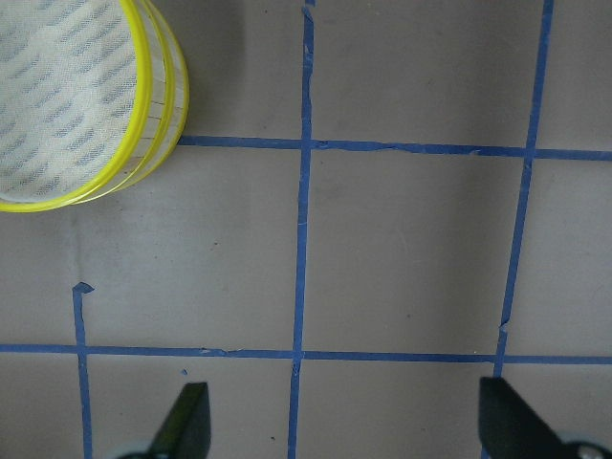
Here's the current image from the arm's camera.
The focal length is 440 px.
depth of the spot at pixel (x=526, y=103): 458 mm
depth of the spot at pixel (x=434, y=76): 450 mm
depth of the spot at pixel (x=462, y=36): 443 mm
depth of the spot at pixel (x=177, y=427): 117 mm
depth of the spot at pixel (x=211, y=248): 482 mm
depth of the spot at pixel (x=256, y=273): 489 mm
